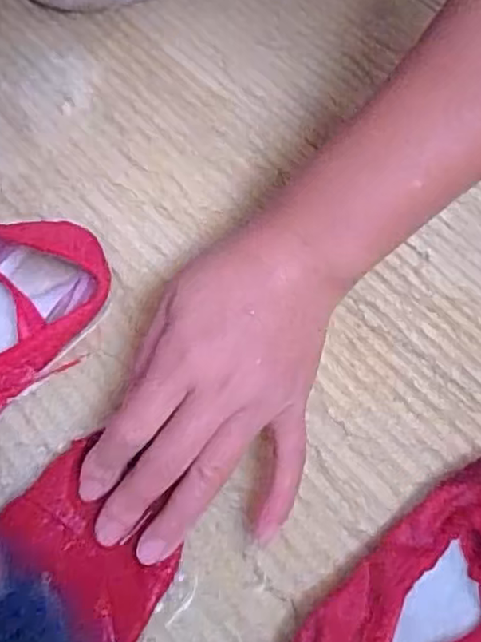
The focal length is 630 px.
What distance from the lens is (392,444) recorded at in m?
0.301

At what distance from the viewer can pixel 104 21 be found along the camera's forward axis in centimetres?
41.4

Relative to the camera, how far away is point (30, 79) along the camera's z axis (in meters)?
0.393

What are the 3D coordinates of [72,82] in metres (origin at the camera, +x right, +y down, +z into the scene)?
(-0.104, -0.149, 0.393)

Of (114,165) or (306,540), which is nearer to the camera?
(306,540)

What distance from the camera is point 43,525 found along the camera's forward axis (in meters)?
0.278

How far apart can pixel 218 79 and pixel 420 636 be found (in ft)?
1.069

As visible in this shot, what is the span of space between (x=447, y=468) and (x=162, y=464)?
0.441 feet

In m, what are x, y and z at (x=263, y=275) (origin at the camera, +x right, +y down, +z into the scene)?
(0.010, -0.020, 0.266)

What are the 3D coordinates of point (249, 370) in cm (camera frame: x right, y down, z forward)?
(0.4, 2.1, 26.3)

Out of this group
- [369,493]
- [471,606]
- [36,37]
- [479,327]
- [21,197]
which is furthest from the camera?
[36,37]

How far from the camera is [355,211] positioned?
26.0cm

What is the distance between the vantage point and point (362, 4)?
1.411ft

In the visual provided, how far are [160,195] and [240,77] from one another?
0.101m

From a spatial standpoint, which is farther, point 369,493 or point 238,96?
point 238,96

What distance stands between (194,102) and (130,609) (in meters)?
0.283

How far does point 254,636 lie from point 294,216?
178mm

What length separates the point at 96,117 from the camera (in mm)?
381

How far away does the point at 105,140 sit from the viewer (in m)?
0.374

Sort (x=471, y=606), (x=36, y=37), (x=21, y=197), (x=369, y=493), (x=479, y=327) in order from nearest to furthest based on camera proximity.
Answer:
(x=471, y=606) < (x=369, y=493) < (x=479, y=327) < (x=21, y=197) < (x=36, y=37)

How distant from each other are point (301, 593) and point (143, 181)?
23.2cm

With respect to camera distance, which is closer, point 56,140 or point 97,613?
point 97,613

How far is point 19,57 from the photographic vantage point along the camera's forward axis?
0.400 metres
